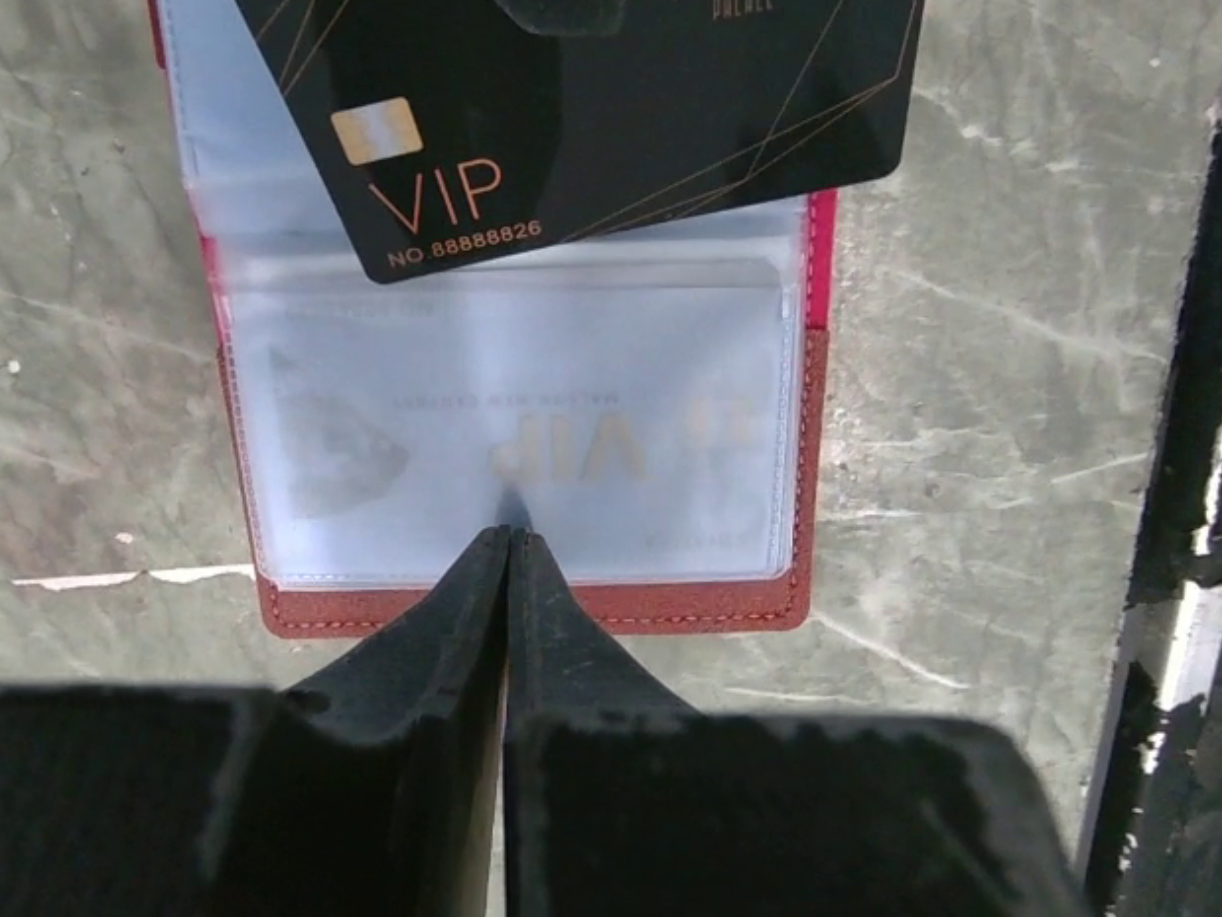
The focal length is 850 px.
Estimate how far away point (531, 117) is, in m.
0.114
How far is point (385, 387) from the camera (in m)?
0.143
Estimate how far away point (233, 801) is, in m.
0.032
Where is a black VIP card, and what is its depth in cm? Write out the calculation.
Position in the image: (539, 109)
Opposite edges: (298, 126), (903, 126)
Apparent span = 903 - 298 = 605 px
Physical span: about 8.3 cm
Distance from the camera = focal length * physical span / apparent span = 850 * 8.3 / 605 = 11.7 cm
